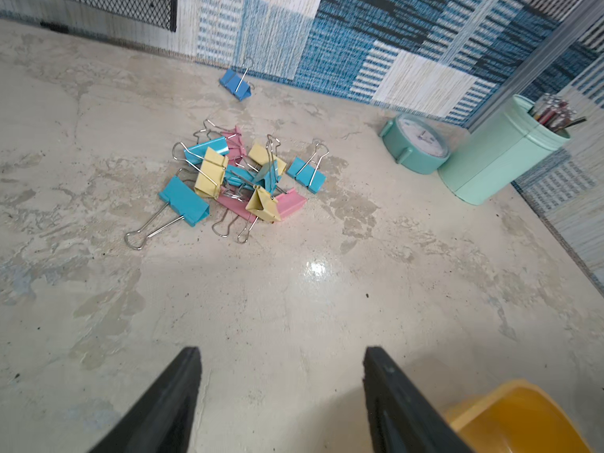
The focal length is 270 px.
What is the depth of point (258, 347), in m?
0.237
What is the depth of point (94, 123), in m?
0.316
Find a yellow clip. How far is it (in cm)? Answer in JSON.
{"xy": [262, 205], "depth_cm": 28.7}
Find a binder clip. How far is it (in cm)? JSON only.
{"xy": [177, 195], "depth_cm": 28.4}
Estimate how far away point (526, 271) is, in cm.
44.5
